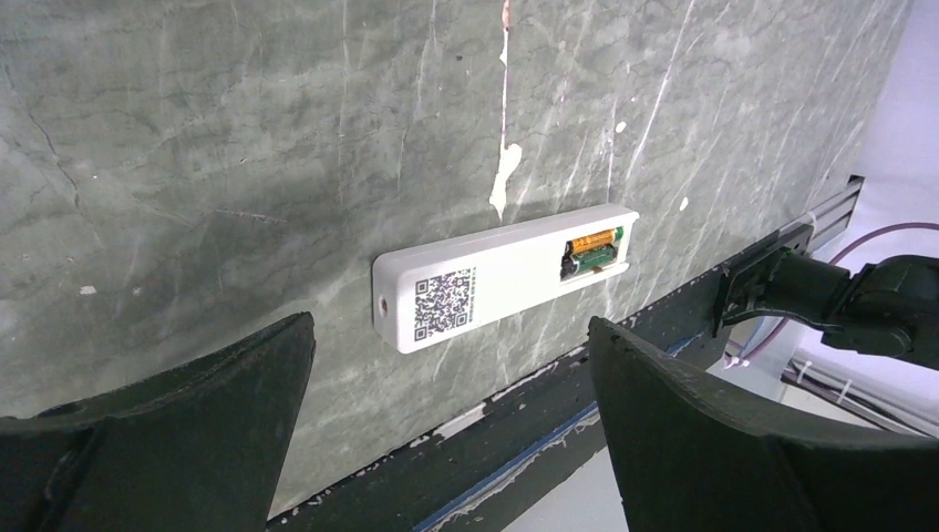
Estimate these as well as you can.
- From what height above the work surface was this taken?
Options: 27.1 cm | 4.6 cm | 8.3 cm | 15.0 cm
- 15.0 cm
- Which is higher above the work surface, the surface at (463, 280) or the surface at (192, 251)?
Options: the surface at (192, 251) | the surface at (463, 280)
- the surface at (463, 280)
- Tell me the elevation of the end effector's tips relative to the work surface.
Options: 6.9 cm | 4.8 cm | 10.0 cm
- 4.8 cm
